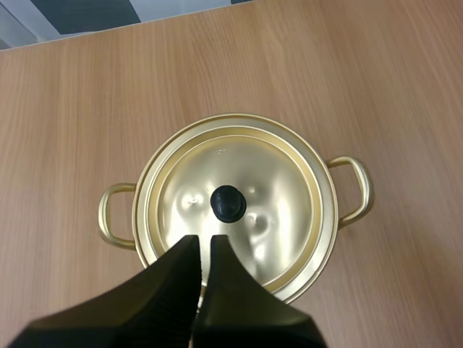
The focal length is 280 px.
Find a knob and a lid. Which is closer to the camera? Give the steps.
Knob: pixel (228, 204), depth ~ 21.1 cm
Lid: pixel (278, 191), depth ~ 24.2 cm
Compare the depths: 21.1 < 24.2
Closer to the camera: knob
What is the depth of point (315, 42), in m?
0.36
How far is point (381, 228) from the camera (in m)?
0.28
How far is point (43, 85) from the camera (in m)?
0.38
